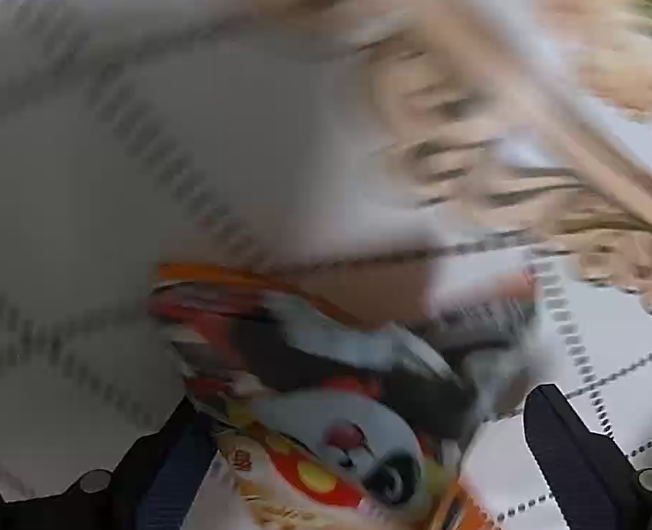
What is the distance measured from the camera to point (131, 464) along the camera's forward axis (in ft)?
0.276

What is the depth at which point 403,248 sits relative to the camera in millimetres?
120

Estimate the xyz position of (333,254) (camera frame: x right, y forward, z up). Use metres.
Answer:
(0.002, 0.120, 0.003)

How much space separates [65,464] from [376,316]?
0.417ft

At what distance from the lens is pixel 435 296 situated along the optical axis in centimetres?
12.4

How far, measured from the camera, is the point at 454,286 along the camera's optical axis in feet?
0.407

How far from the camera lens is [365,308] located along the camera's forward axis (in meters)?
0.122

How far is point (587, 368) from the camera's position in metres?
0.140

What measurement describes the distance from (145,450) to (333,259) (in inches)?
2.71

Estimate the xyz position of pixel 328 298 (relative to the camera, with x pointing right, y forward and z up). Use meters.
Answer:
(0.001, 0.122, -0.009)

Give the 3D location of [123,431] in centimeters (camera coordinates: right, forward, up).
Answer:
(-6.9, 13.0, -5.4)

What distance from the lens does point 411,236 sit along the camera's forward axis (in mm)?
120

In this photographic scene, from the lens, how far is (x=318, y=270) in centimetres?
12.0

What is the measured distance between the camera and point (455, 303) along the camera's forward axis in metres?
0.125
